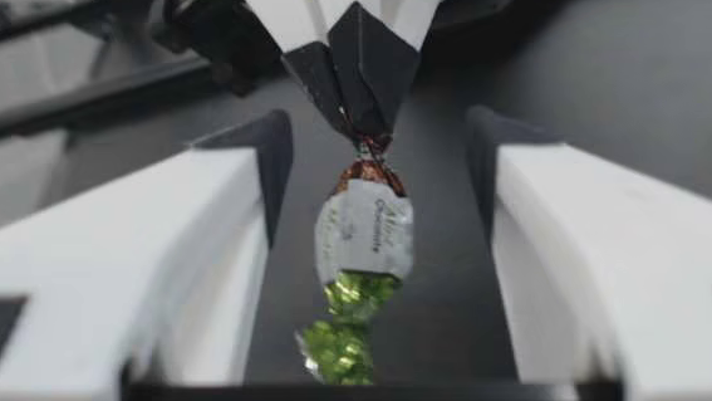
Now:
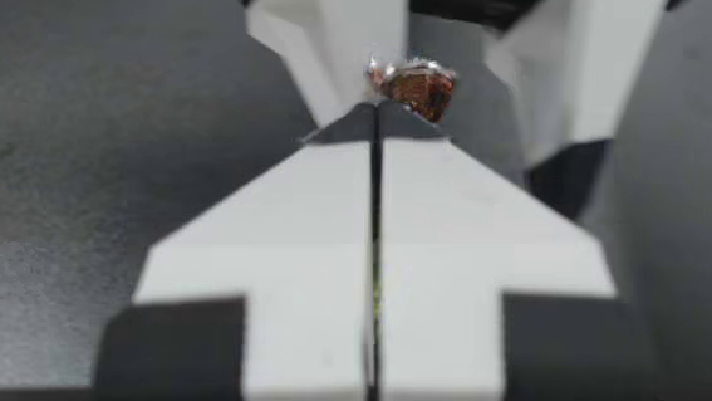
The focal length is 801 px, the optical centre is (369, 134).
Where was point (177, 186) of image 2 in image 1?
hidden
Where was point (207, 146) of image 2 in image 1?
hidden
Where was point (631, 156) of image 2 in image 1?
out of view
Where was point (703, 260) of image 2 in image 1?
out of view
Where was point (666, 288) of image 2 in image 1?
out of view
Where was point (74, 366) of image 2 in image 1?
out of view
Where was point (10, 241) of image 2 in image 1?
out of view
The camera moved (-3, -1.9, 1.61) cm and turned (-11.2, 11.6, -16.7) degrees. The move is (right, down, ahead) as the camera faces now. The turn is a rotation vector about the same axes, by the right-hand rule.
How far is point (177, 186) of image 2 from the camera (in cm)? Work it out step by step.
In image 1: hidden, so can't triangulate
Depth by eye ≈ 39.7 cm
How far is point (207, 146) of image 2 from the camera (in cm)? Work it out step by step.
In image 1: hidden, so can't triangulate
Depth by eye ≈ 41.3 cm
